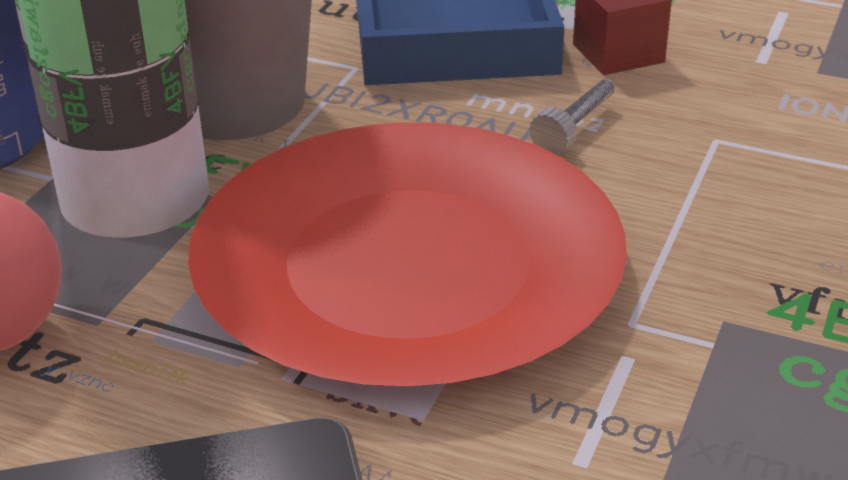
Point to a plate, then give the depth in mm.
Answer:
(407, 254), 501 mm

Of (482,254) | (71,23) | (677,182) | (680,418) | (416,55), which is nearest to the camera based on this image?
(680,418)

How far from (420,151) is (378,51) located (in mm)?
76

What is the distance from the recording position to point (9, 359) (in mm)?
463

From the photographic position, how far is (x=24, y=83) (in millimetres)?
546

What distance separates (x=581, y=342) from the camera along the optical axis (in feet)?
1.53

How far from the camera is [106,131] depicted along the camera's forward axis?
0.49 m

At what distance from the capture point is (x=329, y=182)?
53.2cm

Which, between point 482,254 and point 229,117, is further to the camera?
point 229,117

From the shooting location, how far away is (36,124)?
1.836 feet

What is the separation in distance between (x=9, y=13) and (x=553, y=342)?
0.835ft

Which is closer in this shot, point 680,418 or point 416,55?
point 680,418

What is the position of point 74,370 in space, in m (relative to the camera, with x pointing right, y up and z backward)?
(-0.120, -0.045, -0.458)

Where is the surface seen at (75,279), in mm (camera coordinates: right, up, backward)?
(-130, -15, -498)

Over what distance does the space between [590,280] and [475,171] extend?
84mm

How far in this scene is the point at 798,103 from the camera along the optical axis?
59.2cm

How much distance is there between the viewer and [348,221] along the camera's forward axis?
1.700 feet

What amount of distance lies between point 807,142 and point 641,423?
191 millimetres
